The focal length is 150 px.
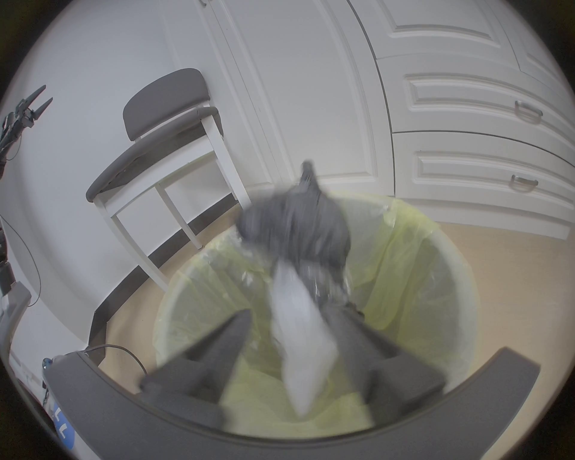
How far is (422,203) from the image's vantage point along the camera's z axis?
1.174 feet

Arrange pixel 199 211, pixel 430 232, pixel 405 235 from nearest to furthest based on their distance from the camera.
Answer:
pixel 430 232 < pixel 405 235 < pixel 199 211

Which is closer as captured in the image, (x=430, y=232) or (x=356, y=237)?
(x=430, y=232)

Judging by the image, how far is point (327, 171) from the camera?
0.478 meters

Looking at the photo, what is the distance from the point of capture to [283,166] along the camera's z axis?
56.0 centimetres

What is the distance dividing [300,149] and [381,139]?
0.252 meters

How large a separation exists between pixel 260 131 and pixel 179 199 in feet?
2.127

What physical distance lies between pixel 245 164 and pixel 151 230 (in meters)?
0.648

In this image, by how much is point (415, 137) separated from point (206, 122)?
47.1 centimetres

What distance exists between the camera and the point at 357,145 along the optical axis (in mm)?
373

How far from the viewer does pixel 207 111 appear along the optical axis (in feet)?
0.783

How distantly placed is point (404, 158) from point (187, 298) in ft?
1.669

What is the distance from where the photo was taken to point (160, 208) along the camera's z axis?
724mm

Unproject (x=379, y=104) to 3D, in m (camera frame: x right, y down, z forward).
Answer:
(0.220, -0.300, 0.271)

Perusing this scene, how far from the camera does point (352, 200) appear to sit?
15.3 centimetres

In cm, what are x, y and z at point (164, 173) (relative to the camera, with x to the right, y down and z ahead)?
(-26.2, -12.1, 26.7)

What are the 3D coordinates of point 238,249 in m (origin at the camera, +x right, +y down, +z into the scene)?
(-0.060, 0.025, 0.188)

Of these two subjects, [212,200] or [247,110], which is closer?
[247,110]

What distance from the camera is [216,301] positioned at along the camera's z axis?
161mm

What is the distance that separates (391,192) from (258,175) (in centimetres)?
52.2

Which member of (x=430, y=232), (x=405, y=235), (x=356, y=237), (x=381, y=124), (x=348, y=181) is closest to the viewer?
(x=430, y=232)

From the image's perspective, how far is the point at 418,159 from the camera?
0.979 ft
